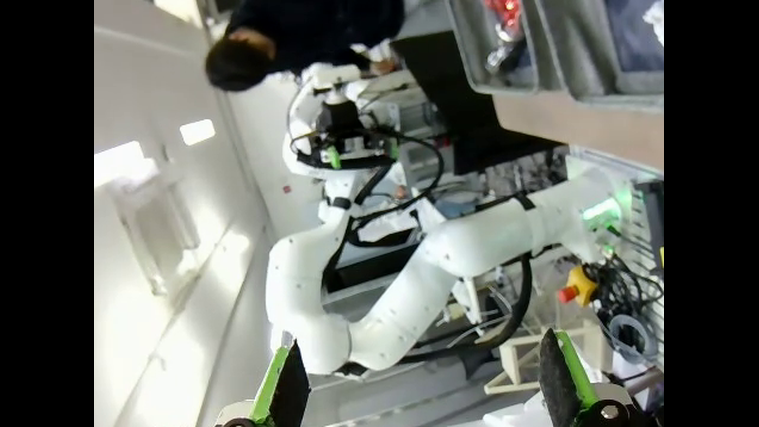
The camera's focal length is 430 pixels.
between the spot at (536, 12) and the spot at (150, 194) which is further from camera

Measured from the camera, the farther of the spot at (536, 12) and the spot at (150, 194) is the spot at (150, 194).

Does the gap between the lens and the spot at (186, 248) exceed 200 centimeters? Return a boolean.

True

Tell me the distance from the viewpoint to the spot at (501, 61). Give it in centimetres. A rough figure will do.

The distance between the camera and the spot at (501, 61) comes out to 74 centimeters.

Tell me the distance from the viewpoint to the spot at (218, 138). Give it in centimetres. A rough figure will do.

The z-distance from the camera to the spot at (218, 138) is 508 centimeters.

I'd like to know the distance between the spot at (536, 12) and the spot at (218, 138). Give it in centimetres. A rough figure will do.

The vector from the spot at (536, 12) to the spot at (218, 138) has a length of 507 centimeters.

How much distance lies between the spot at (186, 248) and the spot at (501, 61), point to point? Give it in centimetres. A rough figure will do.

From the spot at (186, 248) to the spot at (501, 61) it is 317 centimeters.

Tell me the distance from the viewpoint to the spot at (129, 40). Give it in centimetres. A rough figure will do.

Relative to the camera, the spot at (129, 40) sits at a depth of 316 centimeters.

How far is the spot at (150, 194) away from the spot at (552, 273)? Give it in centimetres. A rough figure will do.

The distance of the spot at (150, 194) from the spot at (552, 273) is about 290 centimeters.

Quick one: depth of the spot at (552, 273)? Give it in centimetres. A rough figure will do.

The spot at (552, 273) has a depth from the camera of 269 centimeters.

